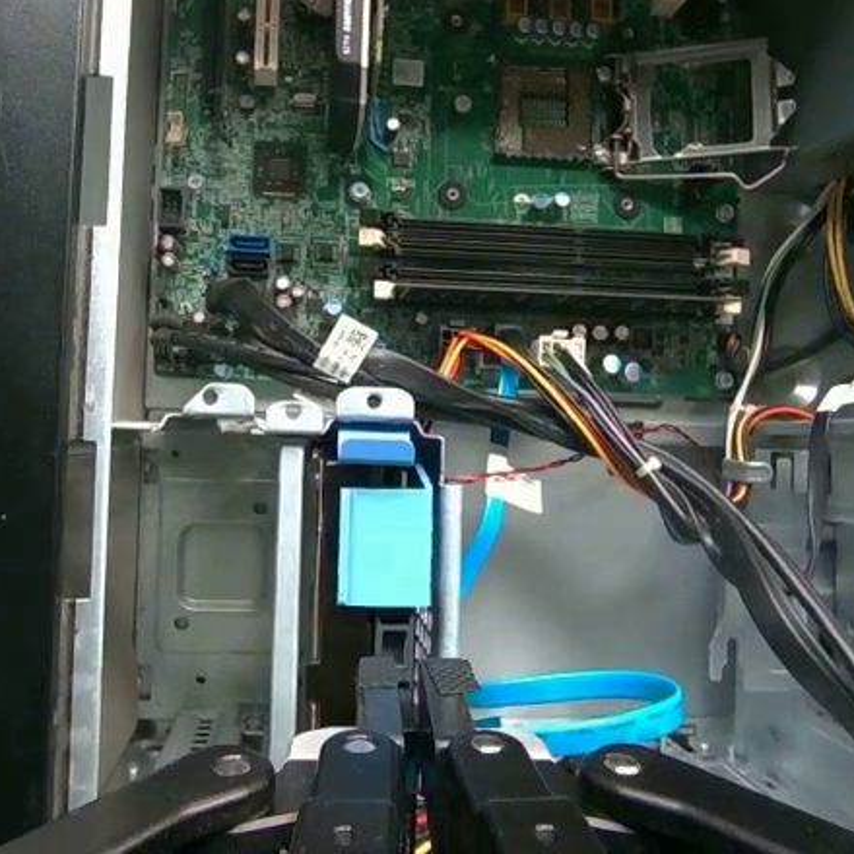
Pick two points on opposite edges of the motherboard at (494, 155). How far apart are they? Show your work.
True size ≈ 23.9 cm
Edge pixels: (157, 146), (733, 162)
Size in pixels = √((733 − 157)² + (162 − 146)²) = 576 px
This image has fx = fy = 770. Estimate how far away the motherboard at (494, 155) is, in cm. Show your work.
Depth = focal length × true size ÷ size in pixels = 770 × 23.9 ÷ 576 = 31.9 cm
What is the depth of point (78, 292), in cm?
15.9
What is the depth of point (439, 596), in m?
0.184
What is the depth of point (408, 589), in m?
0.173
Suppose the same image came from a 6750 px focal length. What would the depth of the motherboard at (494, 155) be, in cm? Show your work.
Depth = focal length × true size ÷ size in pixels = 6750 × 23.9 ÷ 576 = 280.1 cm
